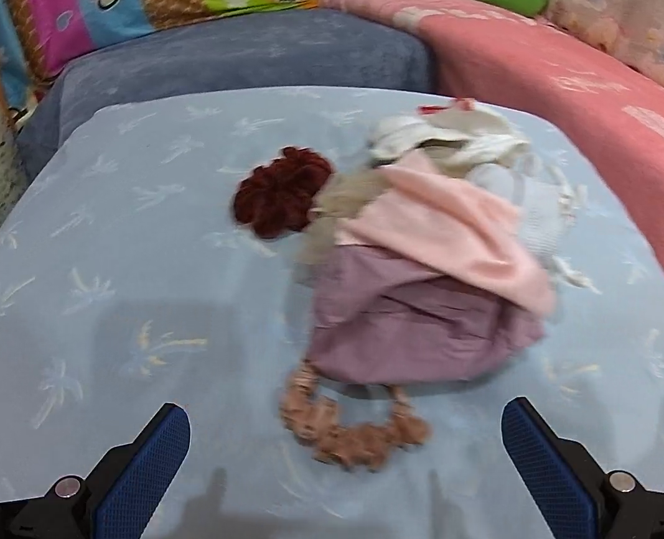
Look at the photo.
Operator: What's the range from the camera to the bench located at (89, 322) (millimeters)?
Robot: Approx. 218 millimeters
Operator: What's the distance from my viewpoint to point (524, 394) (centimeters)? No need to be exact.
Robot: Approx. 19 centimeters
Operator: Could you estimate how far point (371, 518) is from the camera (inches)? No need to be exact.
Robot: Approx. 6 inches
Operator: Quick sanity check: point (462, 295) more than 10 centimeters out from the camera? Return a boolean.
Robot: True
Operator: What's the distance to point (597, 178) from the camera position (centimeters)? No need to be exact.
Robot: Approx. 37 centimeters
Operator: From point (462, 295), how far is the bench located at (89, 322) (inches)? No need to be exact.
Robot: Approx. 9 inches
